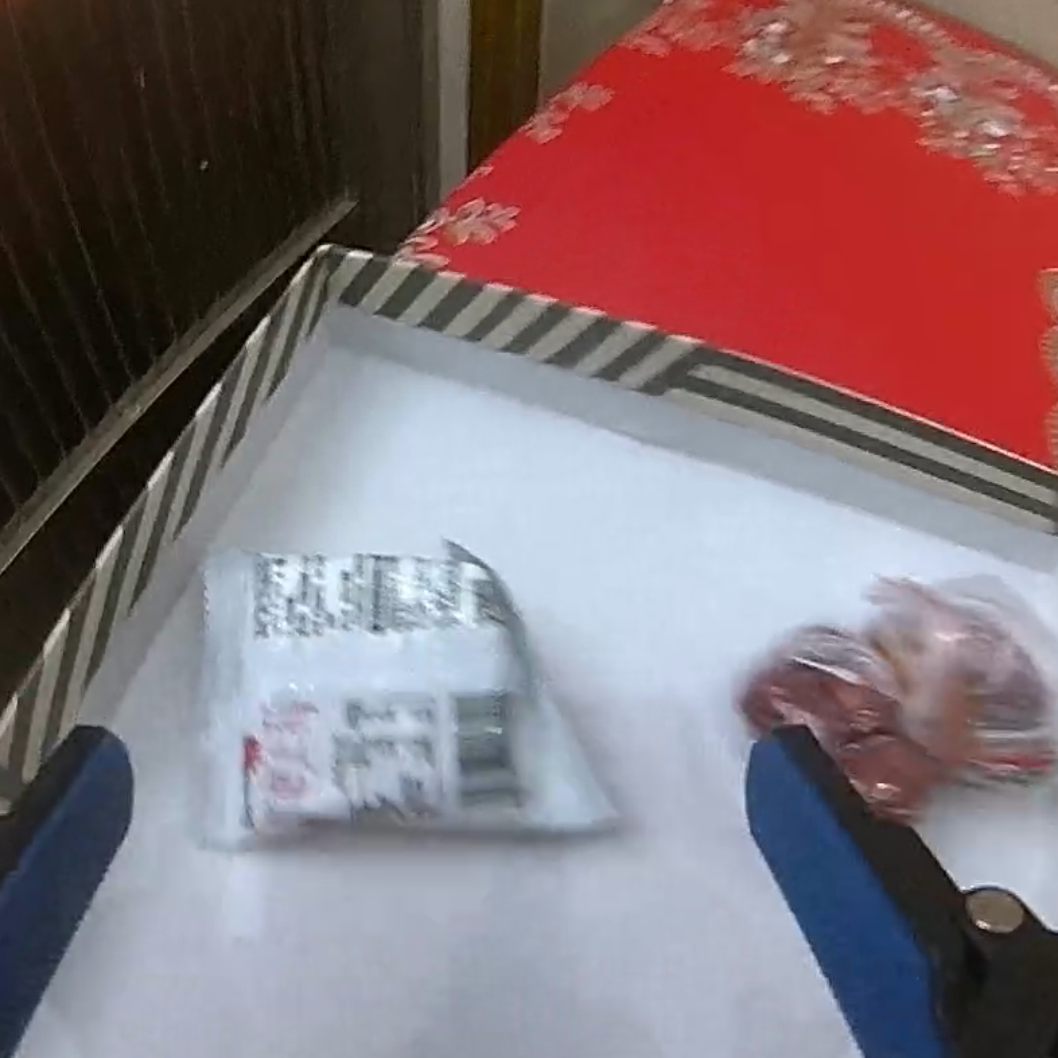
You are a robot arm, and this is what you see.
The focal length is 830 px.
In the real world, how wide is the white snack packet in centimetres?
About 6.7 cm across.
Camera distance of the white snack packet in centimetres?
15.0 cm or so.
